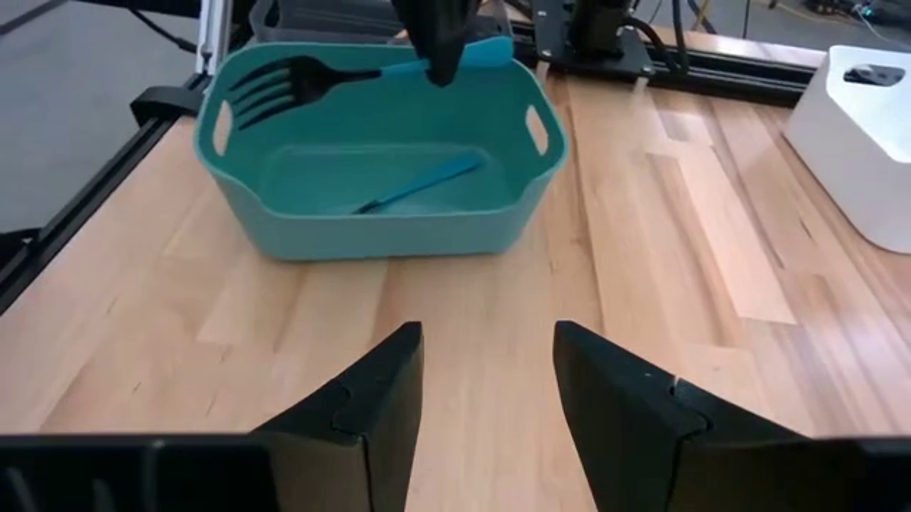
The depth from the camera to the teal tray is 26 cm.
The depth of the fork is 32 cm.
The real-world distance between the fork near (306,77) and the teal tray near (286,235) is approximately 13 cm.
